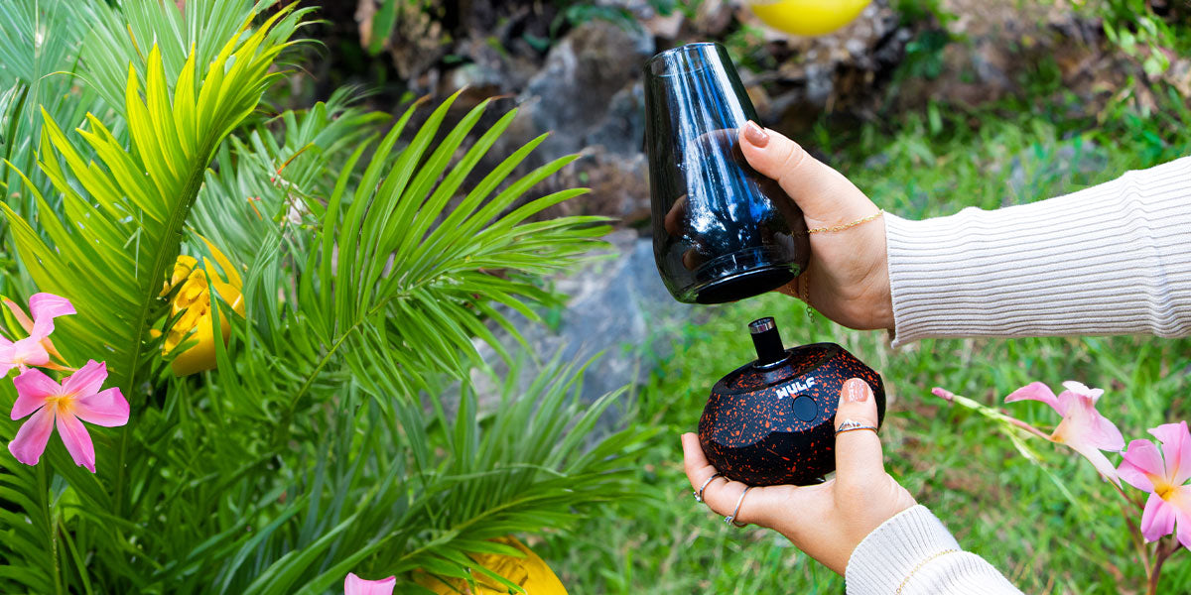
need width of the black and orange speckled device
No need to be exact. Spell it out.
four inches

I'd like the distance from the camera to the black and orange speckled device. No need to be exact. Spell it out.
twenty-four inches

Which of the thin gold bracelet at x=847, y=224 or the black glass tube is the shorter distance from the camera?
the black glass tube

What would the black glass tube measure tip to tip? No need to be exact. Spell it out.
six inches

